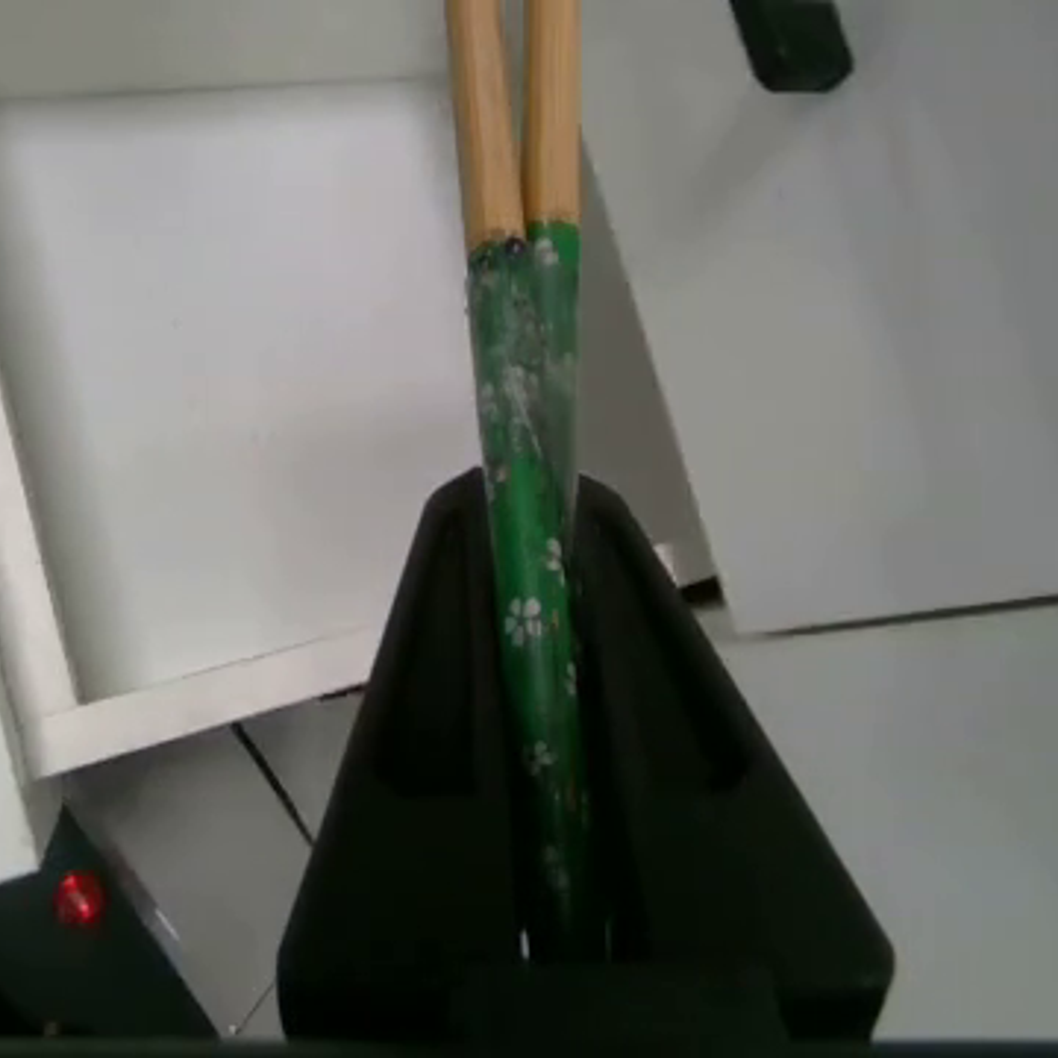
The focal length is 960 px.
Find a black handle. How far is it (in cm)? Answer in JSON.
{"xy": [794, 45], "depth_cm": 24.1}
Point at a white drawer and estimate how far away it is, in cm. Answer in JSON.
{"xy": [148, 260], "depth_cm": 46.9}
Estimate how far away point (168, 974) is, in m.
0.552
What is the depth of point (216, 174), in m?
0.485
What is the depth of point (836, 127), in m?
0.248
